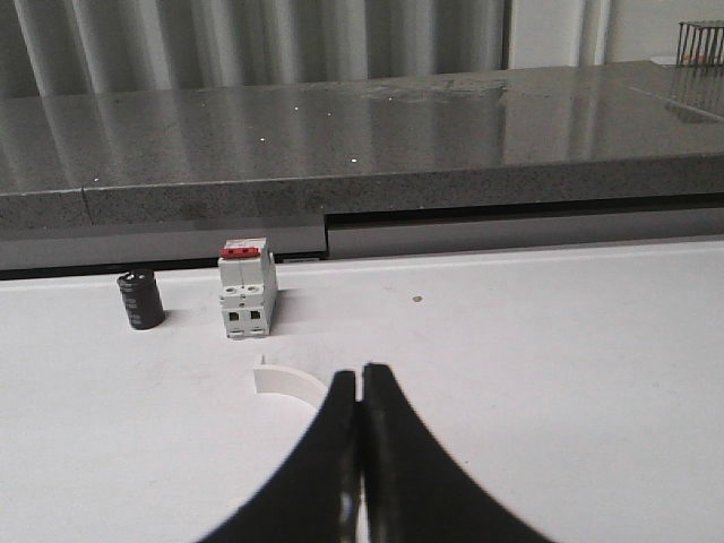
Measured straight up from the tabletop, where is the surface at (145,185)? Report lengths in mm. It's 99 mm up.
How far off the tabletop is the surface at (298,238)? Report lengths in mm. Its height is 25 mm.
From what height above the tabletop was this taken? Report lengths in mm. The camera is at 265 mm.
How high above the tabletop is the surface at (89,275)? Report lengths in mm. Its height is 0 mm.
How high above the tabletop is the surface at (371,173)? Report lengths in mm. It's 97 mm up.
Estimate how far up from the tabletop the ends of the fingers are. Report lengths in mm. The drop is 184 mm.
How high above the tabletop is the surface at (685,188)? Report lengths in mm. It's 64 mm up.
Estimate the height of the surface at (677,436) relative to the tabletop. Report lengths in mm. It's 0 mm up.
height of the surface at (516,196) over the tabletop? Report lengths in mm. Its height is 66 mm.
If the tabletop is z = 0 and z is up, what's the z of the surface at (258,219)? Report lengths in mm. Its height is 53 mm.
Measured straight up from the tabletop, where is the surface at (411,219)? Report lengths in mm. It's 36 mm up.
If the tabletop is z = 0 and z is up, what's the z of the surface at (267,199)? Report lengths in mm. Its height is 79 mm.
